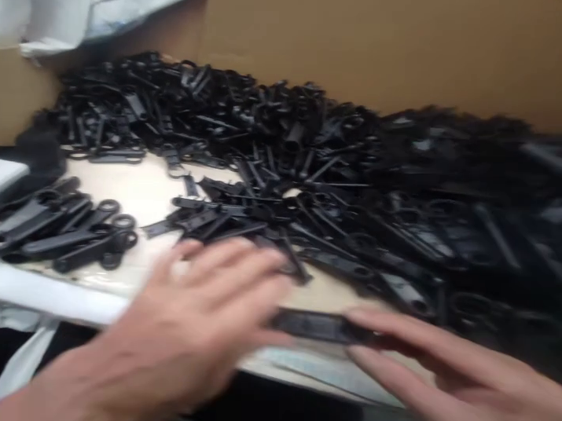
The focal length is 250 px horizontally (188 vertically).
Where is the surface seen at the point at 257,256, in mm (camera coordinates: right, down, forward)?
(-16, 41, 174)

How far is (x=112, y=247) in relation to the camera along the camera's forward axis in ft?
0.743

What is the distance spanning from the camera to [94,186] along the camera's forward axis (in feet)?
0.975

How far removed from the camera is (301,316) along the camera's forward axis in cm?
20.5

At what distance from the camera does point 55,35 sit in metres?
0.289

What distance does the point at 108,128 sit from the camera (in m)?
0.369

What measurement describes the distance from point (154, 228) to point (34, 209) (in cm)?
14.5

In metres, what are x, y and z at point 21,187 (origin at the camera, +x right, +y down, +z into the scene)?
(-0.316, -0.038, 0.213)

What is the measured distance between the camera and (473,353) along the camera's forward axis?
18.4 cm

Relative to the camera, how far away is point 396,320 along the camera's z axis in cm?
19.4

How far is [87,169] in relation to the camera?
0.319 m

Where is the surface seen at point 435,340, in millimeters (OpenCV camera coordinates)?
(78, 97, 187)

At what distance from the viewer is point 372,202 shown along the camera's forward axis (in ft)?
1.343
